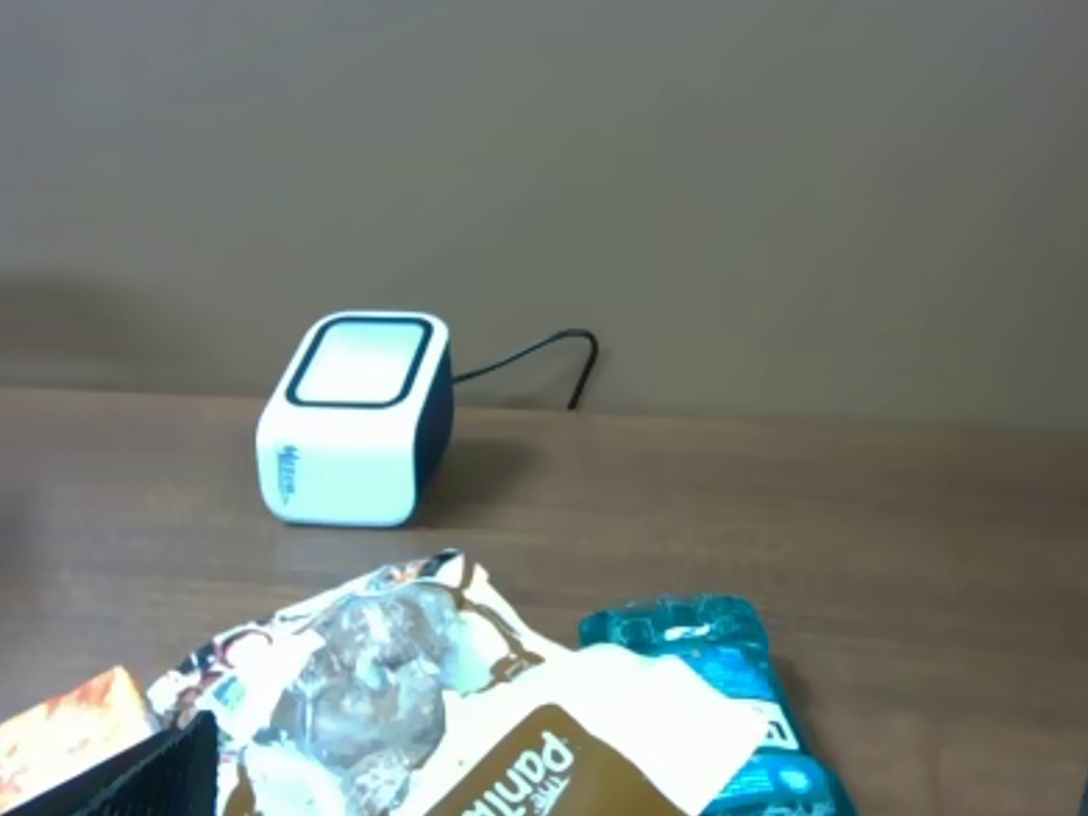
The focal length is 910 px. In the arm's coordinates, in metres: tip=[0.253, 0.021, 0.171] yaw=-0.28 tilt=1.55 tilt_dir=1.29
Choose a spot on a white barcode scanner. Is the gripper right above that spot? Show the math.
White barcode scanner: pixel (354, 416)
Spot straight below the gripper: below the picture
Offset right in the picture ≈ -0.162 m
Offset up in the picture ≈ 0.372 m
Picture right, in the arm's axes = (cos(yaw), sin(yaw)) = (cos(-0.28), sin(-0.28)) = (0.961, -0.276)
Picture up, in the arm's axes = (-sin(yaw), cos(yaw)) = (0.276, 0.961)
Move = offset right × picture right + offset up × picture up = -0.162 × (0.961, -0.276) + 0.372 × (0.276, 0.961) = (-0.053, 0.402) m
Target = tip + move = (0.253, 0.021) + (-0.053, 0.402) = (0.200, 0.423) m
Length of the move = √((-0.053)² + 0.402²) = 0.405 m
Lined up (within 0.02 m)? 0.405 ≥ 0.02, so no
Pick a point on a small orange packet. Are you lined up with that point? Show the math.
Small orange packet: pixel (62, 739)
Spot straight below the gripper: below the picture
Offset right in the picture ≈ -0.199 m
Offset up in the picture ≈ 0.157 m
Picture right, in the arm's axes = (cos(yaw), sin(yaw)) = (cos(-0.28), sin(-0.28)) = (0.961, -0.276)
Picture up, in the arm's axes = (-sin(yaw), cos(yaw)) = (0.276, 0.961)
Move = offset right × picture right + offset up × picture up = -0.199 × (0.961, -0.276) + 0.157 × (0.276, 0.961) = (-0.148, 0.206) m
Target = tip + move = (0.253, 0.021) + (-0.148, 0.206) = (0.105, 0.227) m
Length of the move = √((-0.148)² + 0.206²) = 0.254 m
Lined up (within 0.02 m)? 0.254 ≥ 0.02, so no
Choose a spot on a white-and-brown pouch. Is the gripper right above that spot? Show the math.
White-and-brown pouch: pixel (488, 783)
Spot straight below the gripper: below the picture
Offset right in the picture ≈ -0.052 m
Offset up in the picture ≈ 0.142 m
Picture right, in the arm's axes = (cos(yaw), sin(yaw)) = (cos(-0.28), sin(-0.28)) = (0.961, -0.276)
Picture up, in the arm's axes = (-sin(yaw), cos(yaw)) = (0.276, 0.961)
Move = offset right × picture right + offset up × picture up = -0.052 × (0.961, -0.276) + 0.142 × (0.276, 0.961) = (-0.011, 0.151) m
Target = tip + move = (0.253, 0.021) + (-0.011, 0.151) = (0.242, 0.172) m
Length of the move = √((-0.011)² + 0.151²) = 0.151 m
Lined up (within 0.02 m)? 0.151 ≥ 0.02, so no
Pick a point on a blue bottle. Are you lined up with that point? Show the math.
Blue bottle: pixel (788, 809)
Spot straight below the gripper: below the picture
Offset right in the picture ≈ 0.043 m
Offset up in the picture ≈ 0.134 m
Picture right, in the arm's axes = (cos(yaw), sin(yaw)) = (cos(-0.28), sin(-0.28)) = (0.961, -0.276)
Picture up, in the arm's axes = (-sin(yaw), cos(yaw)) = (0.276, 0.961)
Move = offset right × picture right + offset up × picture up = 0.043 × (0.961, -0.276) + 0.134 × (0.276, 0.961) = (0.078, 0.117) m
Target = tip + move = (0.253, 0.021) + (0.078, 0.117) = (0.331, 0.138) m
Length of the move = √(0.078² + 0.117²) = 0.141 m
Lined up (within 0.02 m)? 0.141 ≥ 0.02, so no
